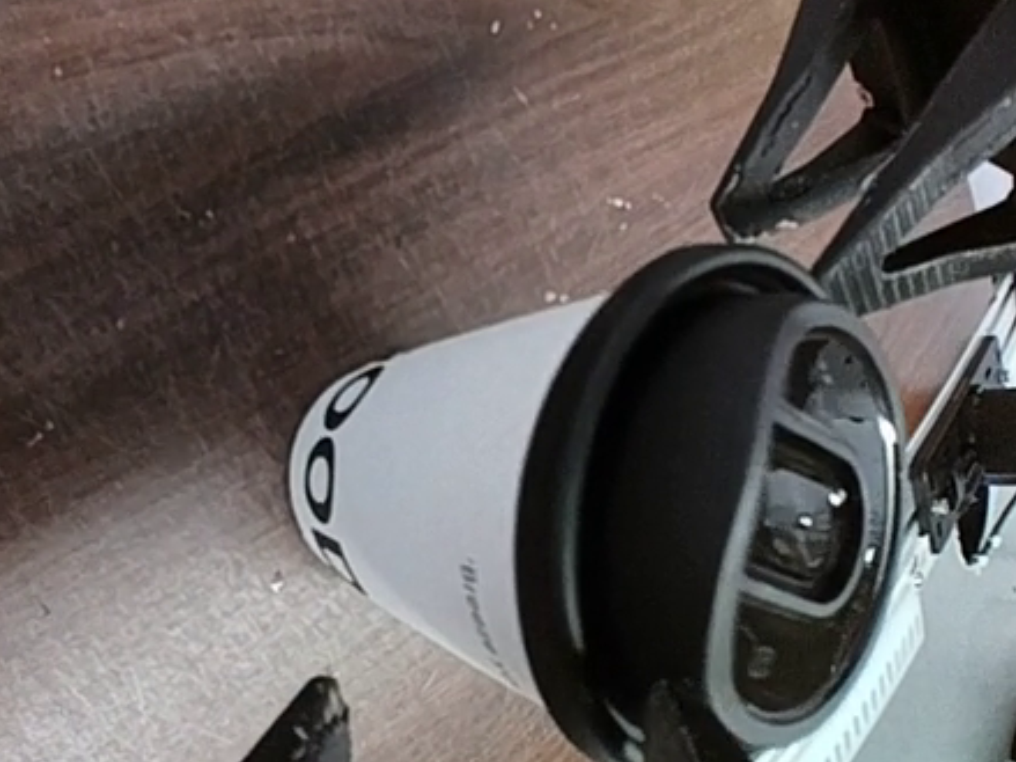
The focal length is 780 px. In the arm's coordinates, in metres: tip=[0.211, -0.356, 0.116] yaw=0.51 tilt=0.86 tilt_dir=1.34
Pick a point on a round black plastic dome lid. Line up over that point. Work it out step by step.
Round black plastic dome lid: at (693, 276)
Going straight down, the gripper lands at: (230, 585)
Error right in the image: about 0.028 m
Error up in the image: about 0.061 m
Image right, in the arm's axes = (cos(yaw), sin(yaw)) = (cos(0.51), sin(0.51)) = (0.873, 0.488)
Image up, in the arm's axes = (-sin(yaw), cos(yaw)) = (-0.488, 0.873)
Move = error right * image right + error up * image up = 0.028 * (0.873, 0.488) + 0.061 * (-0.488, 0.873) = (-0.005, 0.067) m
Target = tip + move = (0.211, -0.356) + (-0.005, 0.067) = (0.206, -0.289) m
Length of the move = sqrt((-0.005)^2 + 0.067^2) = 0.067 m
Lined up already (within 0.02 m)? 0.067 >= 0.02, so no
